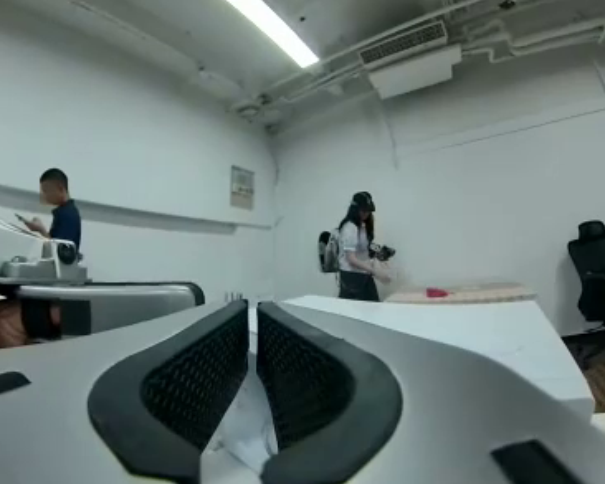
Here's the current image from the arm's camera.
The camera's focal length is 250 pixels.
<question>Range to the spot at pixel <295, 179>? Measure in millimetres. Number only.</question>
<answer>3504</answer>
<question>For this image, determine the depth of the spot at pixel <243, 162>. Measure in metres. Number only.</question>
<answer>3.163</answer>
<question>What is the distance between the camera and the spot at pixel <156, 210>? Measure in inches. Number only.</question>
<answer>86.9</answer>
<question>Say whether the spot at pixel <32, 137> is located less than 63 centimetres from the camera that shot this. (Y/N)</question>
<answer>N.</answer>
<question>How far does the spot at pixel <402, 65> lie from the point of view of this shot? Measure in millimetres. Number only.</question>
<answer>2029</answer>
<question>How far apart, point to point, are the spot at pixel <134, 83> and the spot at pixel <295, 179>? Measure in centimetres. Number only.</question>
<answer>241.9</answer>
